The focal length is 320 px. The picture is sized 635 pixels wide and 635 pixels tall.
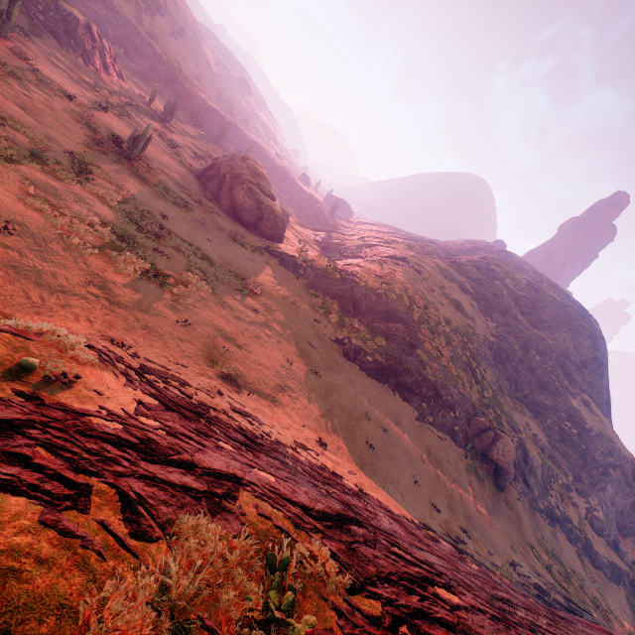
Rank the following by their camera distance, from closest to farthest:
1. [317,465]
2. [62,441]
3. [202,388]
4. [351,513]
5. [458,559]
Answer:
[62,441] → [351,513] → [202,388] → [317,465] → [458,559]

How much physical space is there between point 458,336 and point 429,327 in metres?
5.38

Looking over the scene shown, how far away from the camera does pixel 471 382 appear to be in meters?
31.9

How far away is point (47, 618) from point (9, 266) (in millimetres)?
11476

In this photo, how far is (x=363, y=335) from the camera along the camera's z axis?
86.1ft

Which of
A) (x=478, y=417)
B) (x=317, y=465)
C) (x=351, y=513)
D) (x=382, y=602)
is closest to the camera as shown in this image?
(x=382, y=602)

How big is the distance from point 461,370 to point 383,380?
36.3 feet

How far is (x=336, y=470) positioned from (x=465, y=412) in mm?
19666

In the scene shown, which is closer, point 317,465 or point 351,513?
point 351,513

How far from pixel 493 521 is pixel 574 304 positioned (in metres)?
57.6

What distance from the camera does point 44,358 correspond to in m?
5.84

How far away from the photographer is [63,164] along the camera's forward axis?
16.0 meters

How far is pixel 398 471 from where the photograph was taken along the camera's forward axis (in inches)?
685

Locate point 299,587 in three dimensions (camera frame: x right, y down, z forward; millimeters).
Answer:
(-215, 3163, 3715)

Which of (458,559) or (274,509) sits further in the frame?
(458,559)

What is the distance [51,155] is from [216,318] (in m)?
11.7

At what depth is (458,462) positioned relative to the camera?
24203 millimetres

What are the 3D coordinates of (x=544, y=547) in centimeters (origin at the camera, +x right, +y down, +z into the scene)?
(1768, 1792, 2477)

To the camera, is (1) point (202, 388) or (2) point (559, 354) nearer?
(1) point (202, 388)

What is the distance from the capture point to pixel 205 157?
141ft

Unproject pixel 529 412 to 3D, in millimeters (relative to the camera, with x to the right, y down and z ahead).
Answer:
(26250, 11742, 39344)

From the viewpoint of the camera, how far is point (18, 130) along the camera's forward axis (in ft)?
50.8

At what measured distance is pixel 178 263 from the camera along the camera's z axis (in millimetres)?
17062
